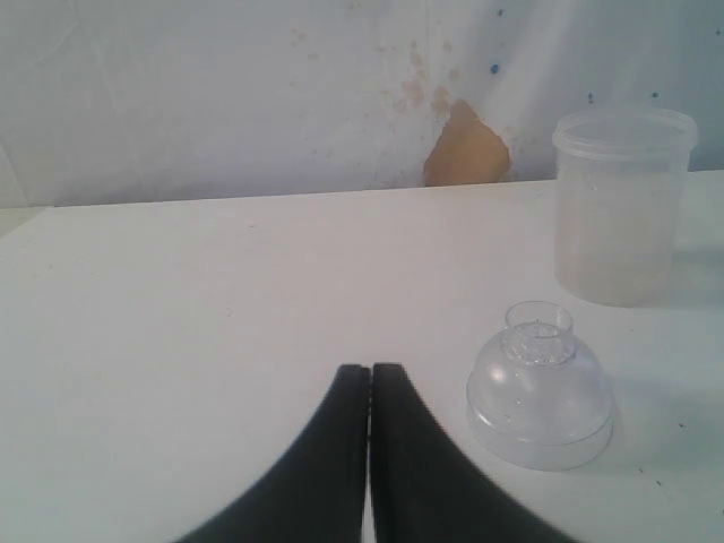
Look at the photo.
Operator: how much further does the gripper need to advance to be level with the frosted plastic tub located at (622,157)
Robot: The frosted plastic tub located at (622,157) is 29.4 centimetres ahead.
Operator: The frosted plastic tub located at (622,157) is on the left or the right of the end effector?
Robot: Should be right.
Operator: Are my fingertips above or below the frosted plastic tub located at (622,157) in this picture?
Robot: In the picture, the fingertips are below the frosted plastic tub located at (622,157).
